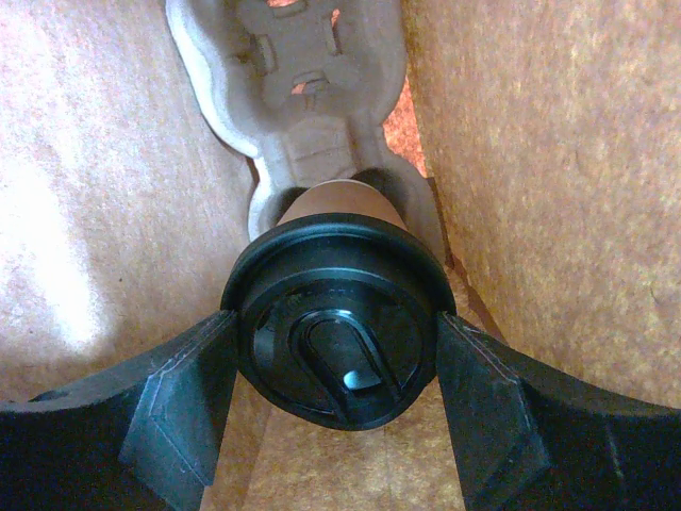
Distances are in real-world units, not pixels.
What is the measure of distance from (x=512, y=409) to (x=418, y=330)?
0.187 feet

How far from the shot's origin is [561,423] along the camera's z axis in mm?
62

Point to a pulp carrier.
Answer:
(287, 64)

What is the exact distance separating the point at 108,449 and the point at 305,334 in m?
0.078

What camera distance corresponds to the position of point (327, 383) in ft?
0.470

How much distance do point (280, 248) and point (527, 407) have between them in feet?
0.310

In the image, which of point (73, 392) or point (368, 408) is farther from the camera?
point (368, 408)

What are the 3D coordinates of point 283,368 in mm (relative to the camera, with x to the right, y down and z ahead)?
(-19, 40, 145)

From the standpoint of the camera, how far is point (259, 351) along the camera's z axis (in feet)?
0.465

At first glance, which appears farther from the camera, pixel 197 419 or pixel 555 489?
pixel 197 419

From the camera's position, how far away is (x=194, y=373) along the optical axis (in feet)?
0.323

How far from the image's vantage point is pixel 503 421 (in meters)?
0.083

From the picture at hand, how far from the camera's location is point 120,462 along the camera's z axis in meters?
0.066

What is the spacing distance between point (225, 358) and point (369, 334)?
4.5 centimetres

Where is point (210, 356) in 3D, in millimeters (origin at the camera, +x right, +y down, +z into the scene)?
(-34, 27, 110)

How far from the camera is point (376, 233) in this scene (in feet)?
0.461

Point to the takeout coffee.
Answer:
[338,197]

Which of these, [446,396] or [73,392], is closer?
[73,392]

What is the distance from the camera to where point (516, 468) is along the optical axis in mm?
77
